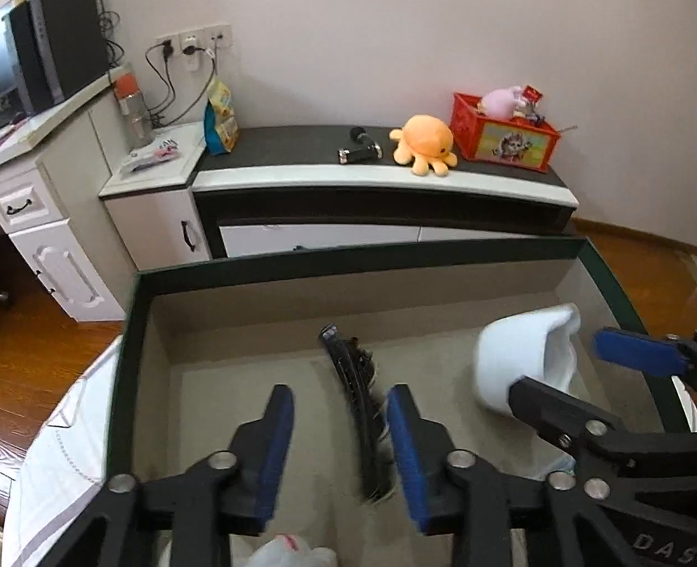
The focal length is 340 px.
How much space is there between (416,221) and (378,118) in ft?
1.371

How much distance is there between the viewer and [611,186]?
127.5 centimetres

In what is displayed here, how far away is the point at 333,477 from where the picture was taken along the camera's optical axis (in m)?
0.144

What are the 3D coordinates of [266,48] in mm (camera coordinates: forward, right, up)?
(862, -246, 735)

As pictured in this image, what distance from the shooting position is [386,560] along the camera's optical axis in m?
0.118

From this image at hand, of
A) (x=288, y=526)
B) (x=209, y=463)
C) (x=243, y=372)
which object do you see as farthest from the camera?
(x=243, y=372)

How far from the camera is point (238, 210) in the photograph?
910 mm

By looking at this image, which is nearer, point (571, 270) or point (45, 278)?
point (571, 270)

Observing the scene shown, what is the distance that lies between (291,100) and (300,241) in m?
0.485

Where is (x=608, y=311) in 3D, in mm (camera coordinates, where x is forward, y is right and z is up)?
(175, 169, -15)

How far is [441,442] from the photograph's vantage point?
85 mm

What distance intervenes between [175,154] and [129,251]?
360mm

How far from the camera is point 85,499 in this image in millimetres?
117

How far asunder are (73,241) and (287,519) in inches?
36.94

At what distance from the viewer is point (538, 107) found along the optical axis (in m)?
1.024

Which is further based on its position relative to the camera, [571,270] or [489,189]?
[489,189]

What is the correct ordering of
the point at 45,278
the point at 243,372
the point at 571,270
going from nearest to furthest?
the point at 243,372, the point at 571,270, the point at 45,278

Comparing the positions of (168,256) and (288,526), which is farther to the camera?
(168,256)

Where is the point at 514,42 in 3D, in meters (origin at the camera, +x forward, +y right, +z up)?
(0.845, 0.564, 0.823)

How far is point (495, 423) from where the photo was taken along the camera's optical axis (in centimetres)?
16.5

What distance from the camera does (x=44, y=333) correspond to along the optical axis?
921mm

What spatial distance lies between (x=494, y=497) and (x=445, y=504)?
0.47 inches

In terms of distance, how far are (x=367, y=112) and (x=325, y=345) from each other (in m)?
1.074
